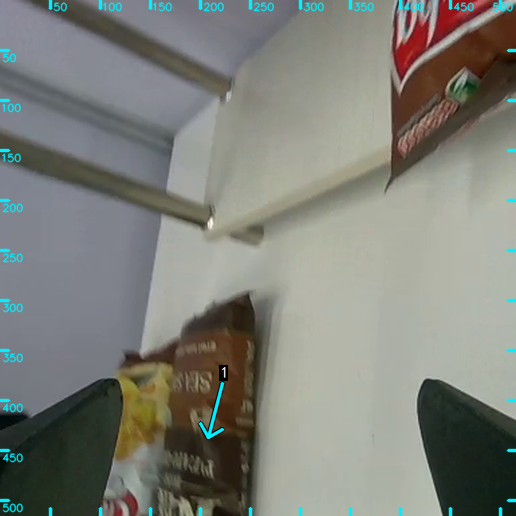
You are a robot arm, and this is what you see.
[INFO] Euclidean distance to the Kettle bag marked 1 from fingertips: 37 cm.
